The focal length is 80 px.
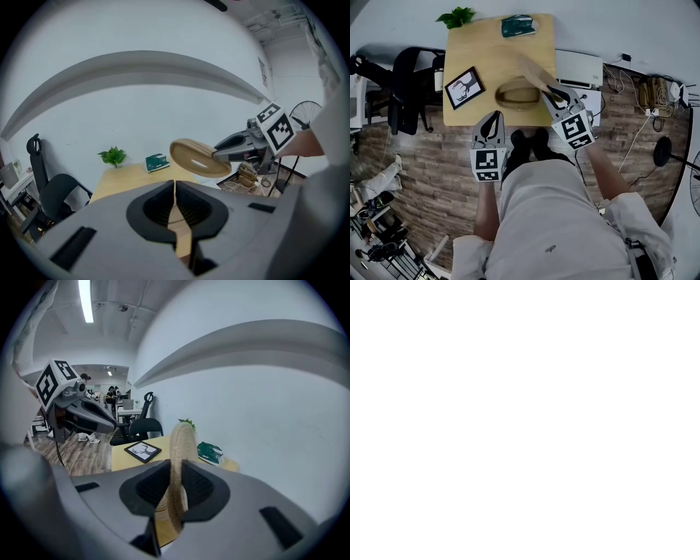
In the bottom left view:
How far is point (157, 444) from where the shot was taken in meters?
0.623

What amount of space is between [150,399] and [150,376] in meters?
0.552

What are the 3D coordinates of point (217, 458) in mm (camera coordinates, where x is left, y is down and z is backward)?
(-237, 221, -424)

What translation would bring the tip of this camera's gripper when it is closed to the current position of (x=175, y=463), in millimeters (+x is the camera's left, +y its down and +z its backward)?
(-7, 8, -2)

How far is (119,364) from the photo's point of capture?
2394mm

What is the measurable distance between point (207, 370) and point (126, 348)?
368.7cm

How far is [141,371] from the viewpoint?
65.22 inches

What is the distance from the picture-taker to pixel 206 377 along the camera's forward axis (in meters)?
0.571

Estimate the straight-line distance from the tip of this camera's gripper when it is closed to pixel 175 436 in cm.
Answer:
3.7

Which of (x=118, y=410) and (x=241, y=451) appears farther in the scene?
(x=118, y=410)

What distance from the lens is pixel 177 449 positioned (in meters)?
0.118

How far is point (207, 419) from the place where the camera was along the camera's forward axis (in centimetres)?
59.5

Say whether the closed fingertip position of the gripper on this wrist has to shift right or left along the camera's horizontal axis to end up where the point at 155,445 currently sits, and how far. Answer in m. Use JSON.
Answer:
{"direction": "left", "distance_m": 0.150}

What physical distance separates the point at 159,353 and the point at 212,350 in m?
0.682

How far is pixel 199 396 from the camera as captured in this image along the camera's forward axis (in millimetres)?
639

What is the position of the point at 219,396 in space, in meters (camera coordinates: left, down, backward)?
(-0.288, -0.155, -0.511)

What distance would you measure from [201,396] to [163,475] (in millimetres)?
635

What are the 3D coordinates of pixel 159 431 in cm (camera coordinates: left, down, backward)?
(23.7, 16.8, -119.3)

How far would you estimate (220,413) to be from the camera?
51.0 centimetres

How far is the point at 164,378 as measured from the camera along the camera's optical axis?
3.578 feet

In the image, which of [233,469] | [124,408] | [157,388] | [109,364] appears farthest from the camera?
[109,364]

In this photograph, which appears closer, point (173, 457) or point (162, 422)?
point (173, 457)

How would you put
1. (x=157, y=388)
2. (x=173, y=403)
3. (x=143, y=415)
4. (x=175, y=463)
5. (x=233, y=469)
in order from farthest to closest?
(x=157, y=388), (x=143, y=415), (x=173, y=403), (x=233, y=469), (x=175, y=463)

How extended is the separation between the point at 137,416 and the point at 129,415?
288mm

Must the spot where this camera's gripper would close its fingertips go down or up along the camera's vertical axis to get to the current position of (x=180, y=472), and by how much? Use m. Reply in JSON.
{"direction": "down", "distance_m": 0.020}

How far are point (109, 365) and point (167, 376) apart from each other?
3053 mm

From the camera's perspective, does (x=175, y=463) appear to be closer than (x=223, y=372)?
Yes
